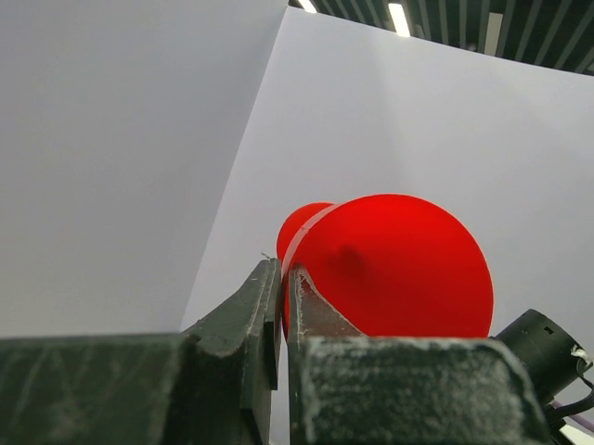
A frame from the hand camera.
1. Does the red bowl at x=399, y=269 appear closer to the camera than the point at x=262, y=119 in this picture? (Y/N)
Y
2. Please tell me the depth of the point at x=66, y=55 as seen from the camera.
Its depth is about 49.1cm.
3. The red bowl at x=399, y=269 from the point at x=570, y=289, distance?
Roughly 69.4cm in a straight line.
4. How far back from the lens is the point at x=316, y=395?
Maybe 3.1cm.
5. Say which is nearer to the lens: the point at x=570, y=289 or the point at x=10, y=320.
The point at x=10, y=320 is closer.
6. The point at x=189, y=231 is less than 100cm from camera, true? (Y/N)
Y
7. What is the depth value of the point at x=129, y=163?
It's 64.6cm away.
